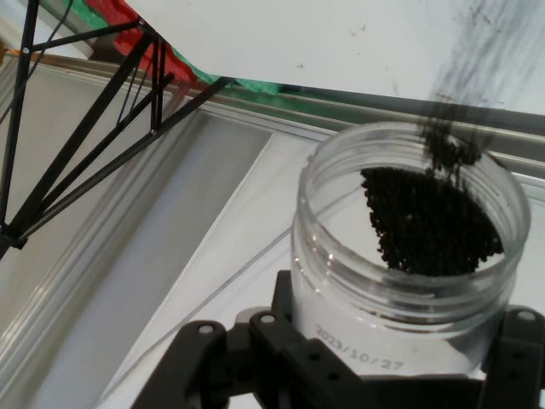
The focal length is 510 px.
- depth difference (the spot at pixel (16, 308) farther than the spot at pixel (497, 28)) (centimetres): 87.0
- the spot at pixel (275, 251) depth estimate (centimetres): 84.2
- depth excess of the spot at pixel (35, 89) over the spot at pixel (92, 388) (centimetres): 117.4
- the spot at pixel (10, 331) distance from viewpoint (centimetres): 107.4
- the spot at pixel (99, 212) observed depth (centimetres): 114.2
